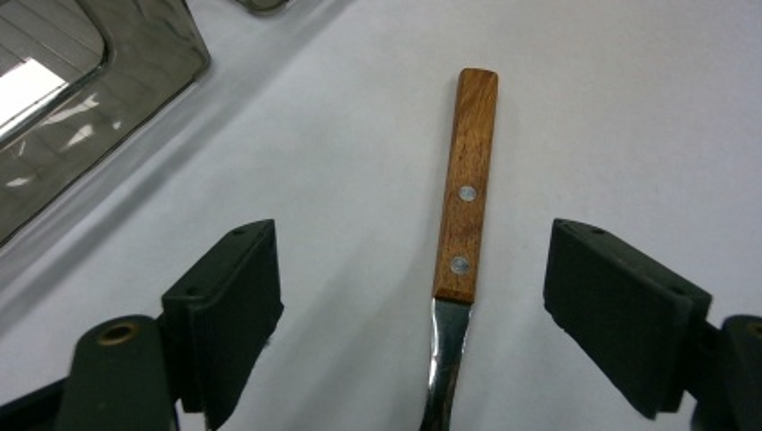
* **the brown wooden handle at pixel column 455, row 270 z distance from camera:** 12.4 centimeters
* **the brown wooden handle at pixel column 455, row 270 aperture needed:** 1.4 centimeters
